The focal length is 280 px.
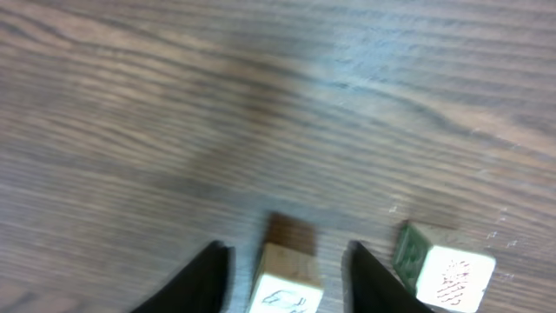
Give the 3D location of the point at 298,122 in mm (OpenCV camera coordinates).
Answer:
(10, -18, 147)

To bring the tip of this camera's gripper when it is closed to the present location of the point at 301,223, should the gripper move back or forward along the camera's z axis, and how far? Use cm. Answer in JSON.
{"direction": "forward", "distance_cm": 6.3}

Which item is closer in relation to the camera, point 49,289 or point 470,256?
point 470,256

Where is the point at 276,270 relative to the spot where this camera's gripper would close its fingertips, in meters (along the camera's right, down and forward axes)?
(0.000, 0.021, 0.041)

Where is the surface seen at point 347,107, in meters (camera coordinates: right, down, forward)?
(0.035, -0.026, 0.145)

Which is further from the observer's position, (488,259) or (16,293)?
(16,293)

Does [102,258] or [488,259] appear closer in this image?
[488,259]

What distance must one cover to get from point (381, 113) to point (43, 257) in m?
0.209

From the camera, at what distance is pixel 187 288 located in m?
0.062

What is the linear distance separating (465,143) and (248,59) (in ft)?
0.399

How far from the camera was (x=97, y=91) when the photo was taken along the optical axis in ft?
0.478

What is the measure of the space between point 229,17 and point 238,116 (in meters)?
0.048

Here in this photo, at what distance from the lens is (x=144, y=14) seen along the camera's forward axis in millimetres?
138

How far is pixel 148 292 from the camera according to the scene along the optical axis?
0.168 m

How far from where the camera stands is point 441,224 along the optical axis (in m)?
0.157

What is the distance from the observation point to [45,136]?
0.151 meters

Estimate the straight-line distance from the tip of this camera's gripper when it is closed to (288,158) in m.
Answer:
0.065

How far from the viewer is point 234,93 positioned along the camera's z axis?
0.475ft

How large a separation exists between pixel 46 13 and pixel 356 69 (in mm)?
157

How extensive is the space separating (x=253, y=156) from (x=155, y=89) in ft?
0.202

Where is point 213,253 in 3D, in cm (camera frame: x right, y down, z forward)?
(-1.9, 2.7, 8.0)

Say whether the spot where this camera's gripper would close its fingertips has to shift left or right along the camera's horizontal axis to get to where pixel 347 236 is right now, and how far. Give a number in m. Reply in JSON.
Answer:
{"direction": "right", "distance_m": 0.039}

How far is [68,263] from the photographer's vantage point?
16.5 cm

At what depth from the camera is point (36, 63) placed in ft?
0.470

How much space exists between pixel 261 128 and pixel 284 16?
56mm
